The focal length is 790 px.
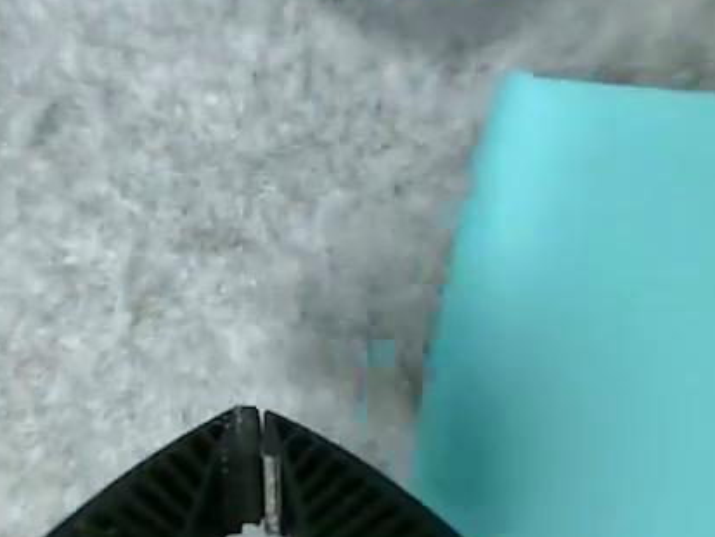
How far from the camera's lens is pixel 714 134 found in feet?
0.415

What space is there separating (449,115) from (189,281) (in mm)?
49

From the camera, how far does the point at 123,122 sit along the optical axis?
118mm

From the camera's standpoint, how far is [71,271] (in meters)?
0.125

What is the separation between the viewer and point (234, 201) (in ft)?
0.407

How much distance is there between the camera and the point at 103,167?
12.0 centimetres

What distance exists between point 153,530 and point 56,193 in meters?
0.055

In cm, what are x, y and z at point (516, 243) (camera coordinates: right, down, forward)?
(2.5, -0.4, 13.0)

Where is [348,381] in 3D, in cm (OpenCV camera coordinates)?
(-0.1, 2.0, 13.6)

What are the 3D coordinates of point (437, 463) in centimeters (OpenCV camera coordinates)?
(1.4, 3.5, 14.2)

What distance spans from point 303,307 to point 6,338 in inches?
1.98

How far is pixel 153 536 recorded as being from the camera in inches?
3.77

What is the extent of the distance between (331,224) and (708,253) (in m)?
0.061

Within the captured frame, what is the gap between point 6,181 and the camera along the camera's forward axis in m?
0.120

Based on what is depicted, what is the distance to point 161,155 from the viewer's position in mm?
121

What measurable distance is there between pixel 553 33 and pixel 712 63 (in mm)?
24

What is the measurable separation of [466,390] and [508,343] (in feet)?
0.036

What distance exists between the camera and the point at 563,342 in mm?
136
